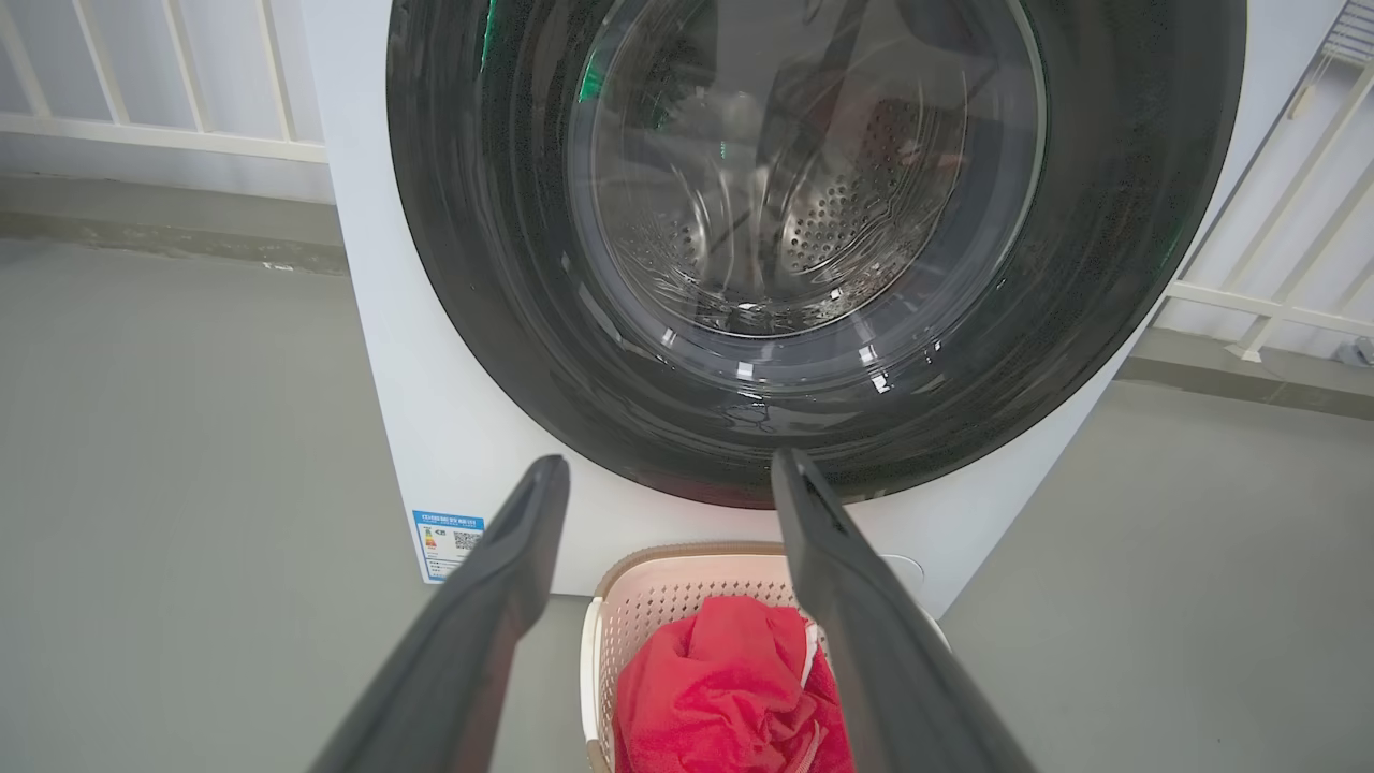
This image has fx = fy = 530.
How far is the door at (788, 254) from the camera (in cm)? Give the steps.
Physical size ≈ 45.4 cm
Endpoints: (418, 254), (1184, 254)
Size in the image = 1184 − 418 = 766 px
Depth = focal length × physical size / size in the image = 530 × 45.4 / 766 = 31.4 cm
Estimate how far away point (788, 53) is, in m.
0.29
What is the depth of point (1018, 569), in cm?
67.0
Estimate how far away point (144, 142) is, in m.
0.95
